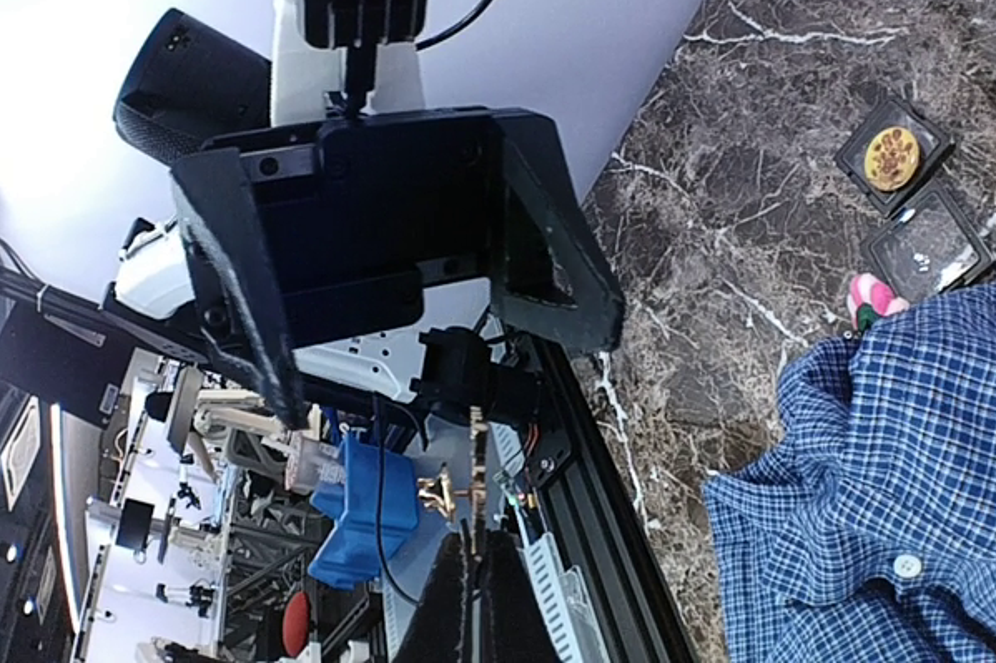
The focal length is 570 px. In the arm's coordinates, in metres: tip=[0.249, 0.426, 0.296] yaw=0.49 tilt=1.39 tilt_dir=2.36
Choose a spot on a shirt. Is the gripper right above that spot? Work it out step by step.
Shirt: pixel (870, 537)
Spot straight below the gripper: (890, 569)
Offset right in the image: about 0.011 m, after correcting for the viewing angle (in raw pixels, the point is left of the landing spot)
Offset up in the image: about 0.009 m
Image right, in the arm's axes = (cos(yaw), sin(yaw)) = (cos(0.49), sin(0.49)) = (0.882, 0.471)
Image up, in the arm's axes = (-sin(yaw), cos(yaw)) = (-0.471, 0.882)
Move = offset right * image right + offset up * image up = 0.011 * (0.882, 0.471) + 0.009 * (-0.471, 0.882) = (0.005, 0.013) m
Goal = tip + move = (0.249, 0.426) + (0.005, 0.013) = (0.254, 0.439) m
Length of the move = sqrt(0.005^2 + 0.013^2) = 0.014 m
Lined up (within 0.02 m)? 0.014 < 0.02, so yes
